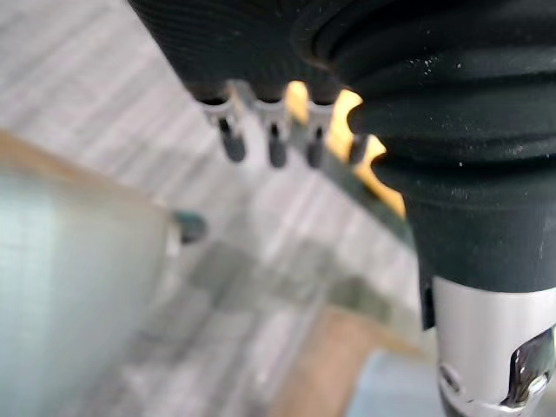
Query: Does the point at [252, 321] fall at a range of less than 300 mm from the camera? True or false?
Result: False.
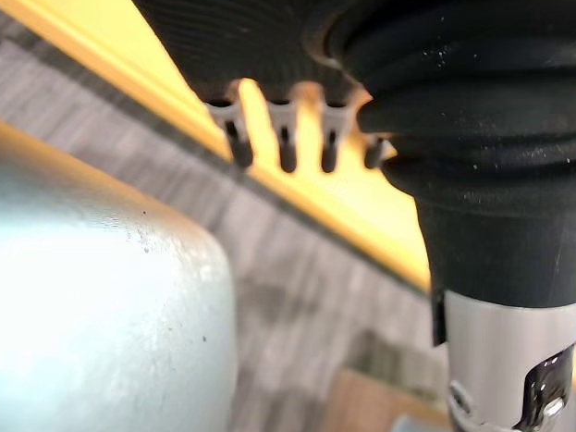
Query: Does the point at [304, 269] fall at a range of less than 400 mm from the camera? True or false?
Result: False.
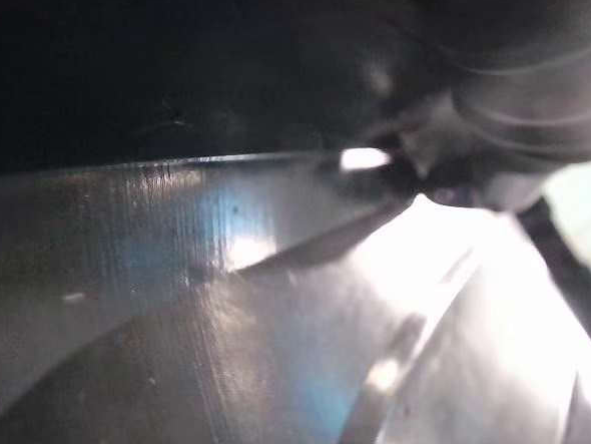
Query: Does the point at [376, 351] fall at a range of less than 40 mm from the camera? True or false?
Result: False.
